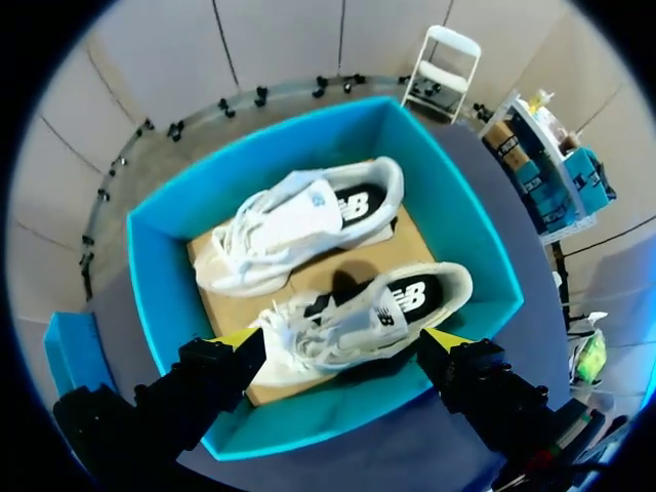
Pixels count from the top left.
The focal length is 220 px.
Which of the two, the shoebox @ column 338, row 415 or point column 239, row 144, is further from the camera?

Point column 239, row 144 is deeper.

Am I right that point column 420, row 132 is closer to the camera than point column 484, row 325, or not? Yes or no?

No

Would you say point column 320, row 311 or point column 265, row 299 is farther from the camera?

It's point column 265, row 299.

Point column 279, row 433 is how far from the camera?

Depth: 151 millimeters.

Point column 305, row 332 — depth?

Close to 196 millimeters.

